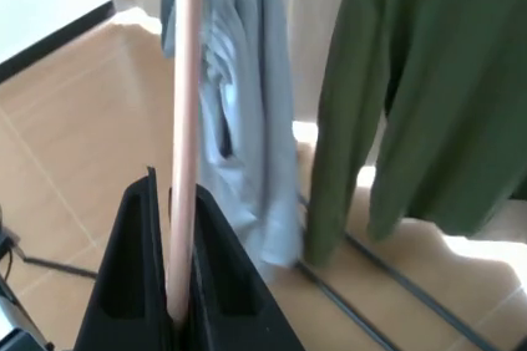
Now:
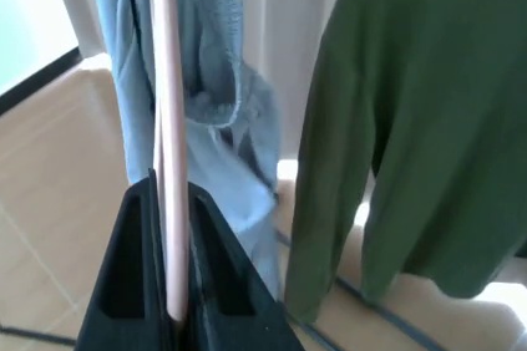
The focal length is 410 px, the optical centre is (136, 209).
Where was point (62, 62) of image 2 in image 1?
[96, 15]
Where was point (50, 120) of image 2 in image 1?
[80, 70]
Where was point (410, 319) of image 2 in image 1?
[407, 273]
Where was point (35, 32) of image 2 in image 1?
out of view
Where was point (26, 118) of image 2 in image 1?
[57, 68]
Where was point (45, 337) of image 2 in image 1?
[65, 269]
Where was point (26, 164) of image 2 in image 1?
[55, 112]
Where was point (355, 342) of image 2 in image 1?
[352, 290]
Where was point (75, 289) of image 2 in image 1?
[95, 228]
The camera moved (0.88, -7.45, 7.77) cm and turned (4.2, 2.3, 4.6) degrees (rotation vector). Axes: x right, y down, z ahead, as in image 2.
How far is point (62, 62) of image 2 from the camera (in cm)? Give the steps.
In image 1: (96, 15)
Lens distortion: small
Corrected for the turn = (96, 15) rotated by (-4.2, -2.3, -4.6) degrees = (67, 54)
Parallax in y = 54 − 62 = -8 px, too small to triangulate
Depth ≈ 203.2 cm
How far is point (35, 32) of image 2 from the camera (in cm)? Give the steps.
In image 1: out of view, so can't triangulate
Depth ≈ 196.3 cm
